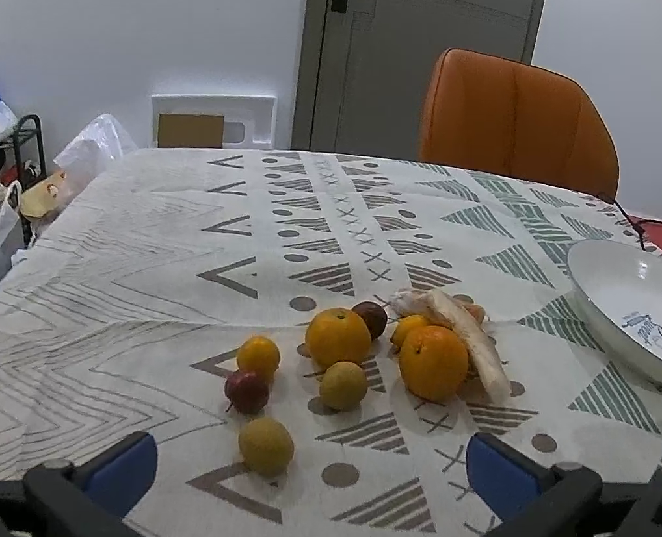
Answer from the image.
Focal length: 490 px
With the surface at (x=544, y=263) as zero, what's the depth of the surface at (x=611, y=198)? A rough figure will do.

~45 cm

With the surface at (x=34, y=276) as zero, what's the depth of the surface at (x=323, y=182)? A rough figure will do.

~21 cm

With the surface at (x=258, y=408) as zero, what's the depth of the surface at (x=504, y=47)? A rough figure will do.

~142 cm

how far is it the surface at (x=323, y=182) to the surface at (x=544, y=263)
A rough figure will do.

~25 cm

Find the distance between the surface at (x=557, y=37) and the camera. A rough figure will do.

~151 cm

